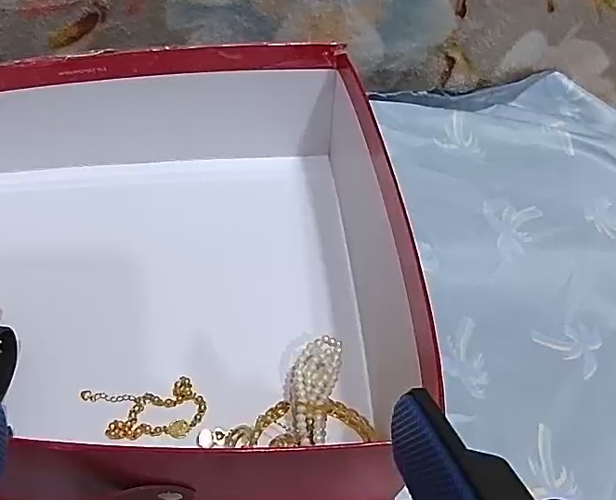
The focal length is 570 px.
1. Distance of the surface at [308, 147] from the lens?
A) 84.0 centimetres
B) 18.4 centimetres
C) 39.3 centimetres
C
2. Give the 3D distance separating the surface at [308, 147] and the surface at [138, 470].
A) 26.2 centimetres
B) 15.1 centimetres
A
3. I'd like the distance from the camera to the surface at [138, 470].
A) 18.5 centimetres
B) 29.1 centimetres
A
